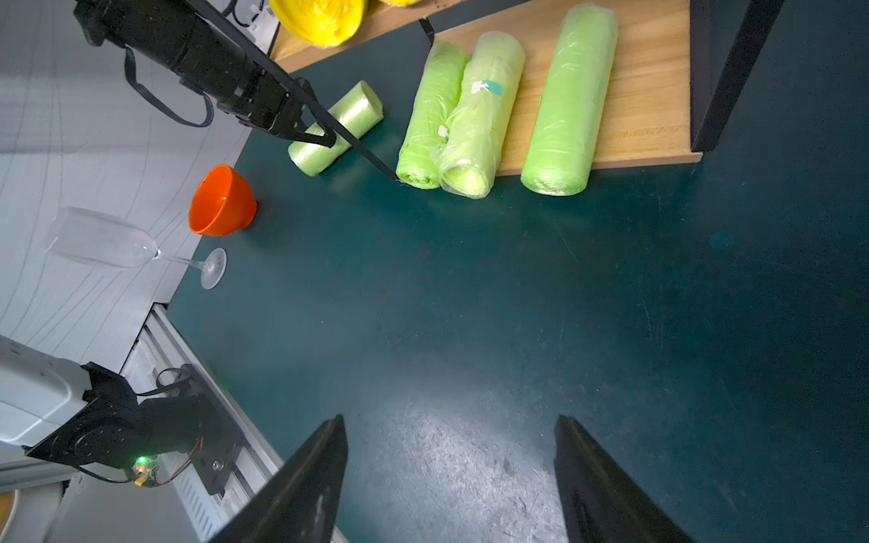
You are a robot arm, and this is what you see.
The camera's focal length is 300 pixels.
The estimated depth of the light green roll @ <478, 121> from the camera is 10.6 inches.
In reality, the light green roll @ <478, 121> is 1.9 inches wide.
